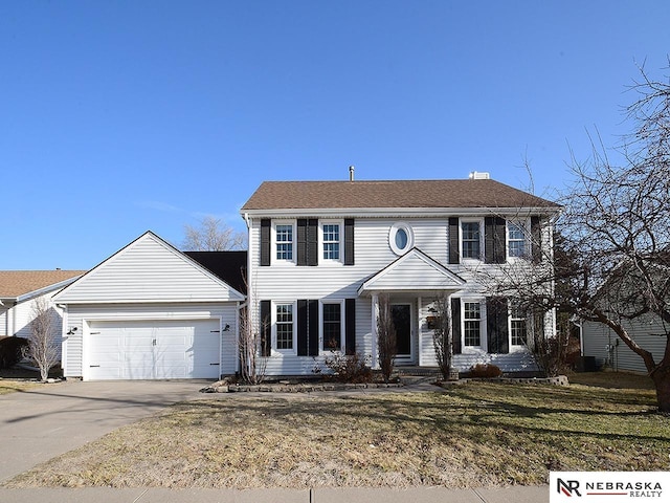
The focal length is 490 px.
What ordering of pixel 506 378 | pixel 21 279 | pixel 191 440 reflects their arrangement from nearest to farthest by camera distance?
pixel 191 440 → pixel 506 378 → pixel 21 279

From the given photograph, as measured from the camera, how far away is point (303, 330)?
1681cm

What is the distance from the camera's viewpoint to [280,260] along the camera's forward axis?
17.3 m

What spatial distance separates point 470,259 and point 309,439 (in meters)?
11.5

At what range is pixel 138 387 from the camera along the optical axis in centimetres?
1493

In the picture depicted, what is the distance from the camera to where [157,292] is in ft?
55.4

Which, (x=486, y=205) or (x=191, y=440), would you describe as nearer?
(x=191, y=440)

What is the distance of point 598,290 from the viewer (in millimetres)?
8344

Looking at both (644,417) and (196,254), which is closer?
(644,417)

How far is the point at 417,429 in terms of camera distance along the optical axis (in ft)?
26.0

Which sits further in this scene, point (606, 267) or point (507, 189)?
point (507, 189)

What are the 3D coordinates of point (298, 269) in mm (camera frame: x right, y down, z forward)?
(-1251, 635, 17078)

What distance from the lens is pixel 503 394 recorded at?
12.0m

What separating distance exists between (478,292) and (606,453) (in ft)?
34.7

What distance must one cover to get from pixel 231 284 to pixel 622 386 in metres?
13.1

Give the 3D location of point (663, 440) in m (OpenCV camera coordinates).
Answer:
(4.75, 2.73, 7.13)

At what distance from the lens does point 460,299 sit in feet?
55.9

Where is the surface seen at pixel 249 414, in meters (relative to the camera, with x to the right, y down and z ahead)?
(-1.63, 3.11, 9.43)

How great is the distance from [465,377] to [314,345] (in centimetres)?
504

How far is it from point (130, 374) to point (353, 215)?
9480 millimetres

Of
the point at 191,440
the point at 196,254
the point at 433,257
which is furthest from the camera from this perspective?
the point at 196,254

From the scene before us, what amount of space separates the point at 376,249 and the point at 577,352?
31.6 ft

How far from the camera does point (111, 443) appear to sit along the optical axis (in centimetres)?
745
